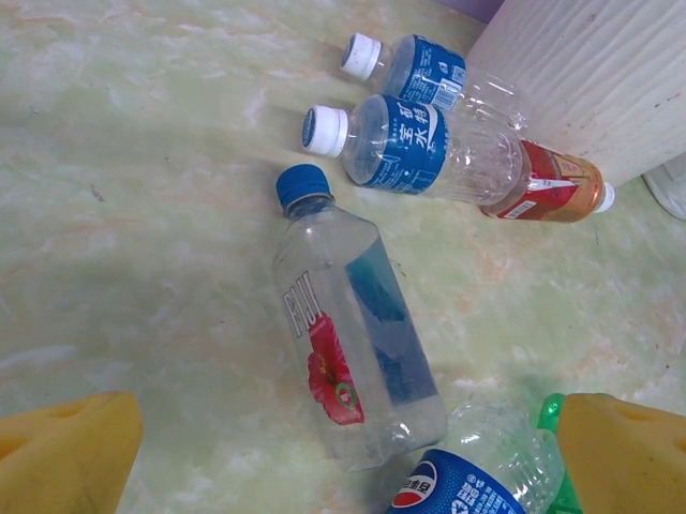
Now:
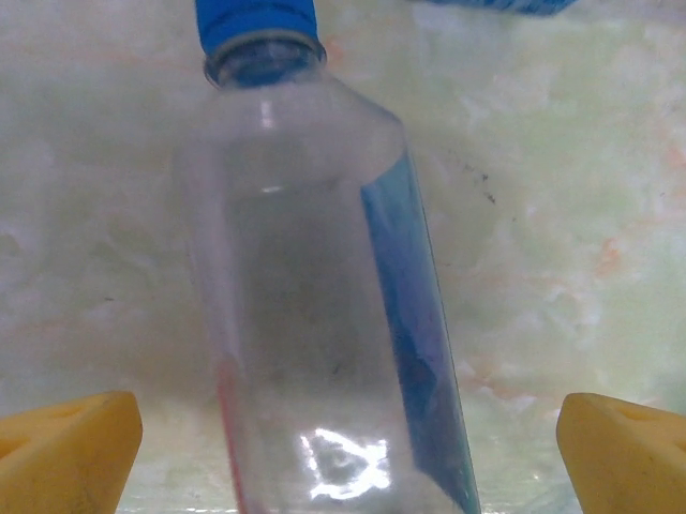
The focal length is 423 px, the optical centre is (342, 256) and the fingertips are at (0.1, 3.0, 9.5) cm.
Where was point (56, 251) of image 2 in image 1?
[193, 296]
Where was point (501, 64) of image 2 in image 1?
[396, 214]
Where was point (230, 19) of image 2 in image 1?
[292, 193]
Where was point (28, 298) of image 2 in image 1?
[179, 321]
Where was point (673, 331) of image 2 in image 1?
[500, 339]
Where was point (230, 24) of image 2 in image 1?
[292, 195]
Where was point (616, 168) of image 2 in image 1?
[456, 262]
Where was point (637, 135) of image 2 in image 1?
[462, 247]
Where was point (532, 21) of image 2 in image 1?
[408, 197]
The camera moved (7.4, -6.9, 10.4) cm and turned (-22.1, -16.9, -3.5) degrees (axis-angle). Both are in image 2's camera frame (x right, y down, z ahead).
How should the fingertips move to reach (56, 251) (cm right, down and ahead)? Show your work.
Match in image 1: (193, 296)
Lens distortion: small
Corrected for the turn = (193, 296) rotated by (22.1, 16.9, 3.5) degrees = (325, 125)
Shift in x = 325 - 56 = 269 px
Pixels from centre = 325 - 342 = -17 px
Depth = (focal length * move right - pixels from centre * move ahead) / shift = (423 * 7.4 - (-17) * 10.4) / 269 = (3130.2 - (-176.8)) / 269 = 3307 / 269 = 12.3 cm
Right of the camera ≈ -8.5 cm
Down from the camera ≈ -0.2 cm
From the fingertips = (right, down, depth) - fingertips = (-8.5, -0.2, 12.3) - (0.1, 3.0, 9.5) = (-8.6, -3.2, 2.8) cm
Would the fingertips close on that exact spot? no
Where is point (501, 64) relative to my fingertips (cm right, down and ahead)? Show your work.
Match in image 1: (396, 214)
Lens distortion: small
Corrected for the turn = (396, 214) rotated by (22.1, 16.9, 3.5) degrees = (559, 27)
Shift in x = 559 - 501 = 58 px
Pixels from centre = 559 - 342 = 217 px
Depth = (focal length * move right - pixels from centre * move ahead) / shift = (423 * 7.4 - 217 * 10.4) / 58 = (3130.2 - 2256.8) / 58 = 873.4 / 58 = 15.1 cm
Right of the camera = (x - centre x) * depth / focal length = (501 - 342) * 15.1 / 423 = 5.7 cm
Down from the camera = (y - centre y) * depth / focal length = (64 - 256) * 15.1 / 423 = -6.9 cm
From the fingertips = (right, down, depth) - fingertips = (5.7, -6.9, 15.1) - (0.1, 3.0, 9.5) = (5.6, -9.9, 5.6) cm
Would the fingertips close on that exact spot? no
